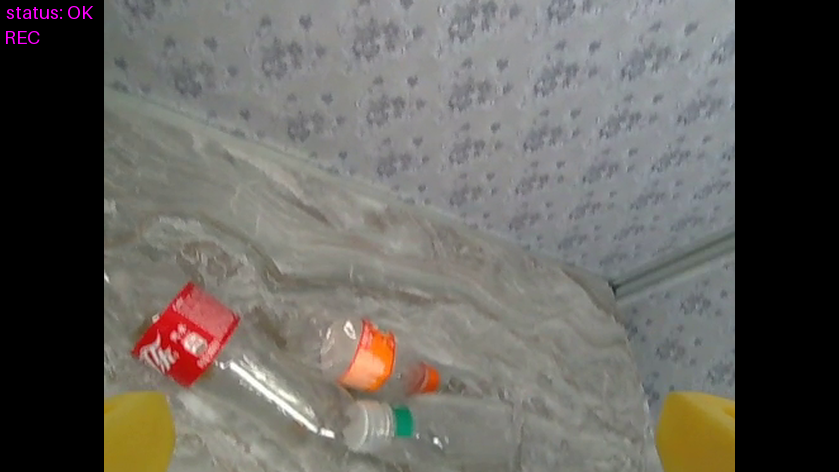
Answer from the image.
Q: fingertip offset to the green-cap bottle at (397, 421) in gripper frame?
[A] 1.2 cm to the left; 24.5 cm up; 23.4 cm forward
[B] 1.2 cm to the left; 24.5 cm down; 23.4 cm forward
[B]
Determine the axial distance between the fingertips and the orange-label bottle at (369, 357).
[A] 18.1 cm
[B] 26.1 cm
[B]
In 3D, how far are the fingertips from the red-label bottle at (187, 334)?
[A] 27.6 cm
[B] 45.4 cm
[A]
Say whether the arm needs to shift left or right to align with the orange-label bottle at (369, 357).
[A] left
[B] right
[A]
